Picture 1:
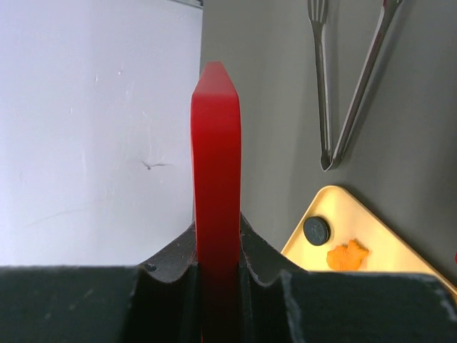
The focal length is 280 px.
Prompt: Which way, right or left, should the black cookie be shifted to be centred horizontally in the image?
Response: Left

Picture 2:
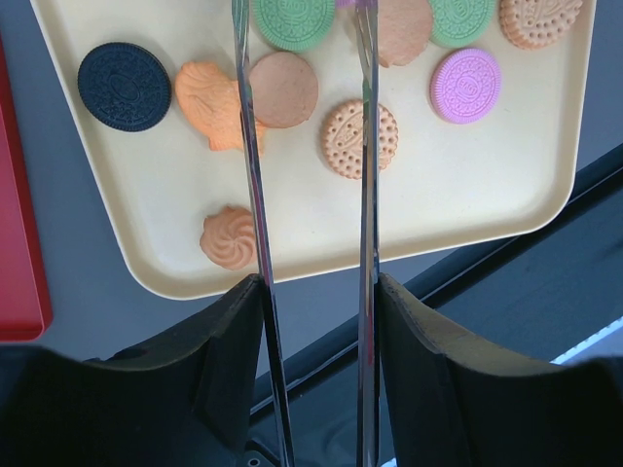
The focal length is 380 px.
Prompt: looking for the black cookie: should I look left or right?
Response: Left

